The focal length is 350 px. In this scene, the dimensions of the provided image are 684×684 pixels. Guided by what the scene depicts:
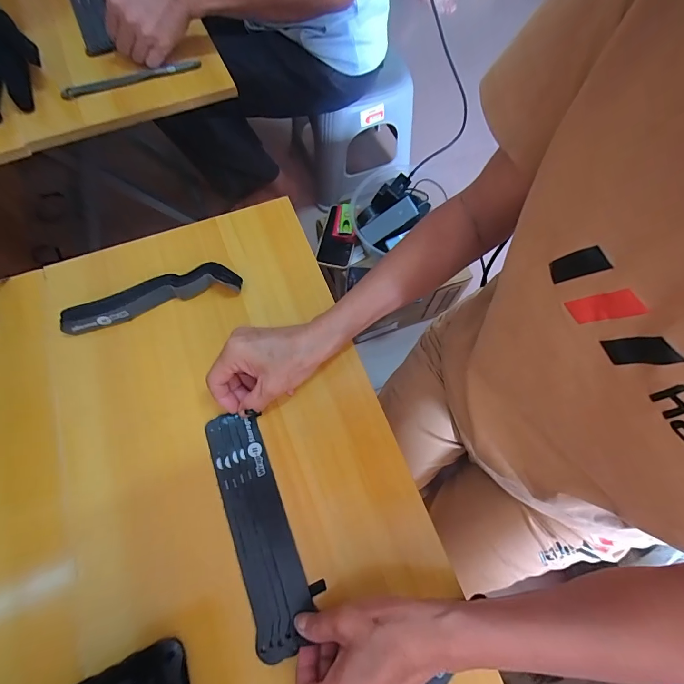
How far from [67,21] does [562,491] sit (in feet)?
3.070

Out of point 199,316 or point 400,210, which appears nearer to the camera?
point 199,316

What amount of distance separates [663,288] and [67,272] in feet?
1.732

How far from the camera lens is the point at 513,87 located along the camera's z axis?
0.757ft

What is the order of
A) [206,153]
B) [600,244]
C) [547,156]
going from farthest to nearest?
[206,153], [547,156], [600,244]

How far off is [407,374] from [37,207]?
122.6 centimetres

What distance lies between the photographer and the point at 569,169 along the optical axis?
0.200m

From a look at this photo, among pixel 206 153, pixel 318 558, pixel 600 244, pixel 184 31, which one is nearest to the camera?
pixel 600 244

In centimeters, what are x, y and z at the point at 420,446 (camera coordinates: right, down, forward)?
(9.2, 12.3, 41.7)

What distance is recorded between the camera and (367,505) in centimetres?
32.6

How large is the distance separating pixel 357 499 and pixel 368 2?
2.663 feet

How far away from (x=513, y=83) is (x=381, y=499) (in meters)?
0.338

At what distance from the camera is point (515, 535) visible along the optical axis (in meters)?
0.393

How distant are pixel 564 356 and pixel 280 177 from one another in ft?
3.220

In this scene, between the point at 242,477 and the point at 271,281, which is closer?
the point at 242,477

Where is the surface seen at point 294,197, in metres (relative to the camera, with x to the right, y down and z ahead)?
(-0.142, -0.430, 1.051)

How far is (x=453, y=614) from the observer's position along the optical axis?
23.3cm

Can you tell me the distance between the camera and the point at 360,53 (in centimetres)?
67.9

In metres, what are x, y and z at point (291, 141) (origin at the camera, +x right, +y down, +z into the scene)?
(-0.156, -0.621, 1.090)

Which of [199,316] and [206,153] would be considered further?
[206,153]

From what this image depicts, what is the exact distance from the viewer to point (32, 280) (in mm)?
400

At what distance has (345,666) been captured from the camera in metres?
0.230

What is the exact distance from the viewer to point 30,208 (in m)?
1.036
